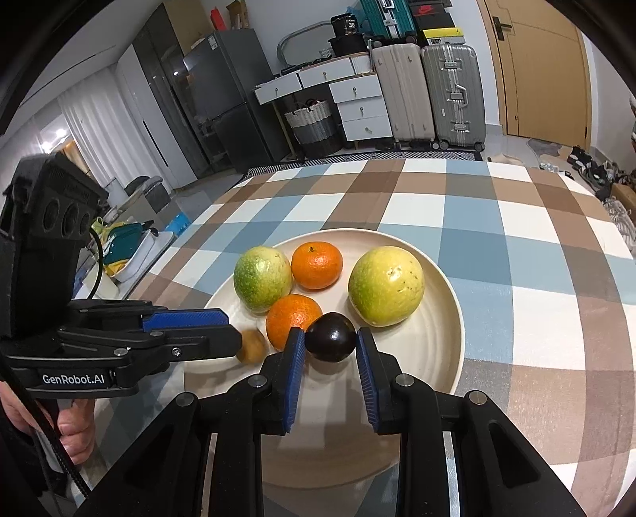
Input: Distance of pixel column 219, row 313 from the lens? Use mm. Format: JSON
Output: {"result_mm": 159}
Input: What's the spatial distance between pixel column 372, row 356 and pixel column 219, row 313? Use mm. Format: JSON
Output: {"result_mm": 114}
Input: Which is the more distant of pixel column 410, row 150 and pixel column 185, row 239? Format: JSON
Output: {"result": "pixel column 410, row 150"}
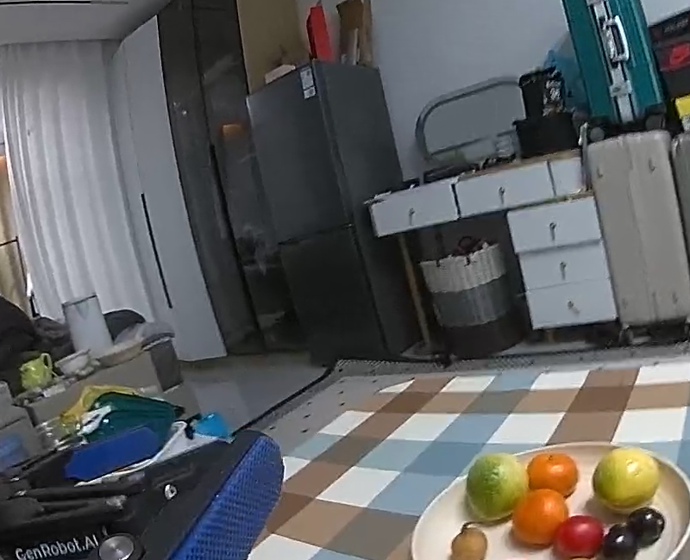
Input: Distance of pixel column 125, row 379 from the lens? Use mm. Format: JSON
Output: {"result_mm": 1581}
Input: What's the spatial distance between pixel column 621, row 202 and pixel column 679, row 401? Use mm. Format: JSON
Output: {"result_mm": 1773}
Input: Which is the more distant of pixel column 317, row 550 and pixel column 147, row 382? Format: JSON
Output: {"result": "pixel column 147, row 382"}
